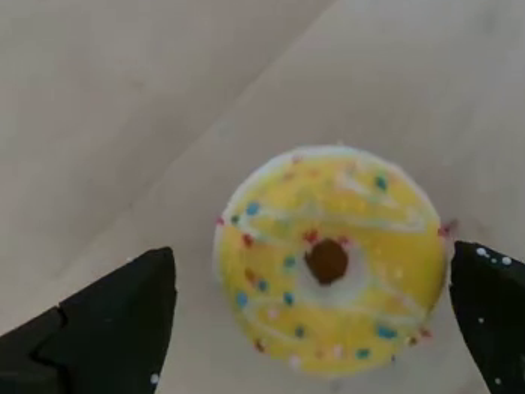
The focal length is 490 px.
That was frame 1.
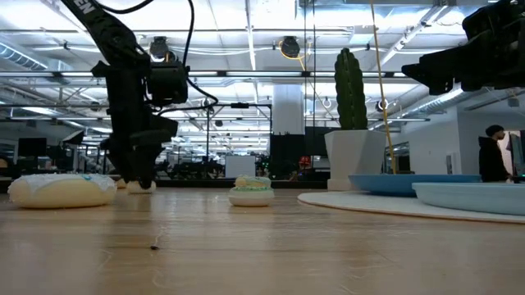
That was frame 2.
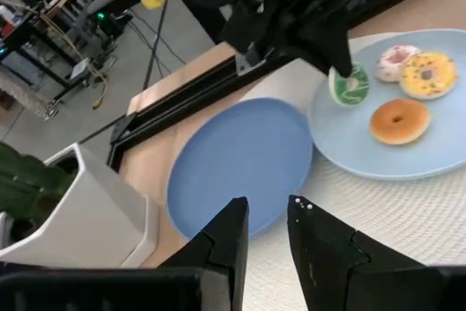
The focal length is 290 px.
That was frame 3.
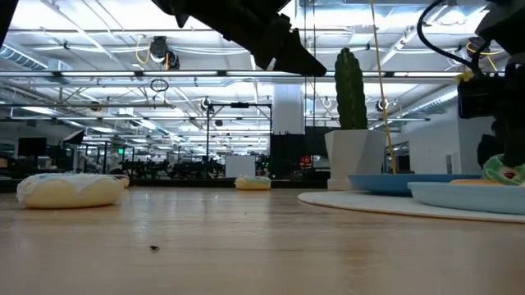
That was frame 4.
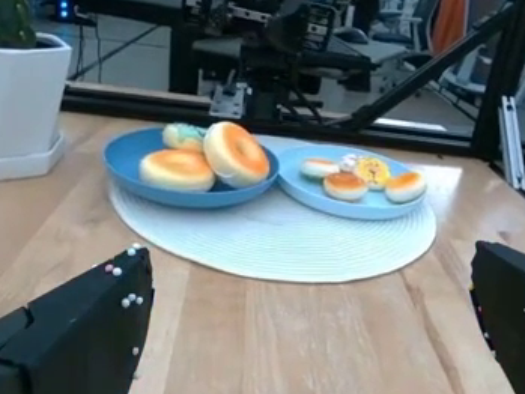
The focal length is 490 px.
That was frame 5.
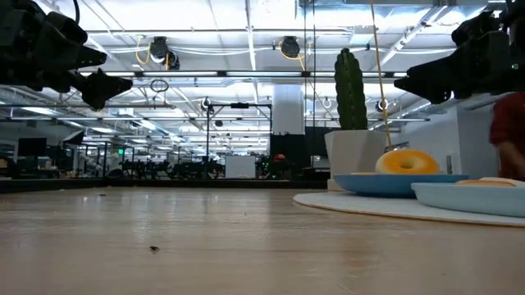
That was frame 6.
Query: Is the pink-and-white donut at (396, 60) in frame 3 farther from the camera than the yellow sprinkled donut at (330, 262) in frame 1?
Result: Yes
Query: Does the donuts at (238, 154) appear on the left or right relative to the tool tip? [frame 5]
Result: Left
